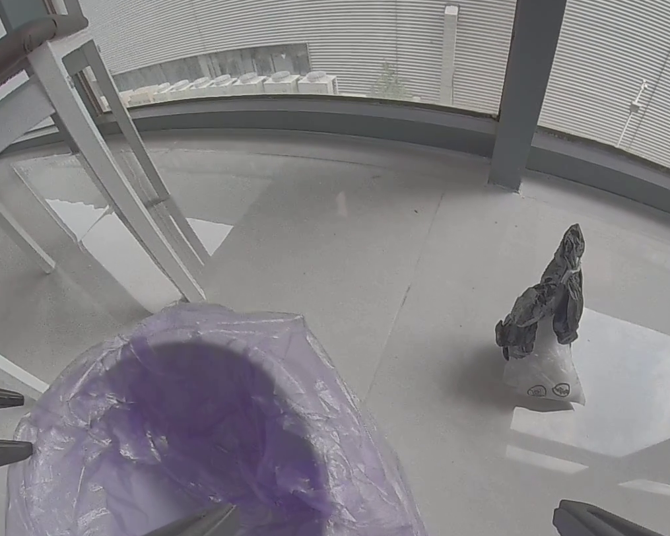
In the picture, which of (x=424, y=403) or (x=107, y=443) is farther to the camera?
(x=424, y=403)

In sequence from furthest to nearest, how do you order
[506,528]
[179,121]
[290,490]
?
[179,121]
[506,528]
[290,490]

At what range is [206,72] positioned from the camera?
36.61 inches

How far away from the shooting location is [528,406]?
14.23 inches

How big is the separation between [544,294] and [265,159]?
2.242 feet

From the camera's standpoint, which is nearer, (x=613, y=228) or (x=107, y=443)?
(x=107, y=443)

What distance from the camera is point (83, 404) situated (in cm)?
22.1

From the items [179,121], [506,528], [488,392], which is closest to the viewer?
[506,528]

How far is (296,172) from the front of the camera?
757 millimetres

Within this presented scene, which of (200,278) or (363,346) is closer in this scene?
(363,346)

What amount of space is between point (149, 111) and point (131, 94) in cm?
13.0

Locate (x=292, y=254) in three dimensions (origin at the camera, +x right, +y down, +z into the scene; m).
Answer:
(-0.073, -0.023, 0.596)

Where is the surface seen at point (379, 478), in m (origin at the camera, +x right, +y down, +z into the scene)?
(0.025, 0.128, 0.183)

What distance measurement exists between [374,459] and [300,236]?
0.472 metres

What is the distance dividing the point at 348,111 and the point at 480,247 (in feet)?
1.503

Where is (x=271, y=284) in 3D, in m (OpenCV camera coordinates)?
(-0.103, 0.025, 0.560)

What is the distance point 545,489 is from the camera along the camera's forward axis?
296 millimetres

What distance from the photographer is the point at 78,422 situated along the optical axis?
0.216 m

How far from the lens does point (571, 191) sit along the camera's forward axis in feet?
1.941

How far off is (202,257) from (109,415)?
428 millimetres

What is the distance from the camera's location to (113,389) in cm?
23.7

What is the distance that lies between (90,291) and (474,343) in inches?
28.68

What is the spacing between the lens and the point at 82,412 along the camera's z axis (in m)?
0.220
